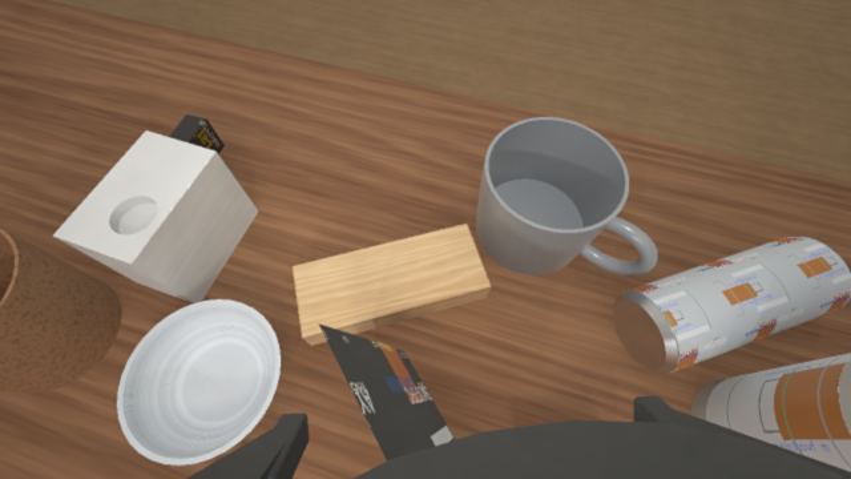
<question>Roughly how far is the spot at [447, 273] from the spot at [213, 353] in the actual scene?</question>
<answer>16.4 centimeters.</answer>
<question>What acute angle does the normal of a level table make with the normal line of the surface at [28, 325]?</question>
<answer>89 deg.</answer>
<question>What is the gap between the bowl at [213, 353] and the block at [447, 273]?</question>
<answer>1.4 centimeters.</answer>
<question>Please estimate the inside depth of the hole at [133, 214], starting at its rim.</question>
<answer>0.8 centimeters.</answer>
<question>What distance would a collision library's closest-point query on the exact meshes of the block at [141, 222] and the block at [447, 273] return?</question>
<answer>6.0 centimeters.</answer>
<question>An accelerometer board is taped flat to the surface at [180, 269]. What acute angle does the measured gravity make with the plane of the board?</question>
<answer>0 deg.</answer>
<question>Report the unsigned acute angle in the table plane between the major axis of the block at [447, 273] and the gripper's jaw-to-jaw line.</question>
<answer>13 deg.</answer>
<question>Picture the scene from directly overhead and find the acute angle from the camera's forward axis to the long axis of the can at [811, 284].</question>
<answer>71 deg.</answer>
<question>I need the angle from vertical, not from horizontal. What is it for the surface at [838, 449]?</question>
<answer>0 deg.</answer>
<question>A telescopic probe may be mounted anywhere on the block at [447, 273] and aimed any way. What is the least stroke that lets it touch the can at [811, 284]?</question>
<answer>8.2 centimeters.</answer>
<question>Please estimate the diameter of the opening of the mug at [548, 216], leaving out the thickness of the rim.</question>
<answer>8.5 centimeters.</answer>
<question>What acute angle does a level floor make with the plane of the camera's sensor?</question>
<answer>27 deg.</answer>
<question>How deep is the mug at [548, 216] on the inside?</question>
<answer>6.4 centimeters.</answer>
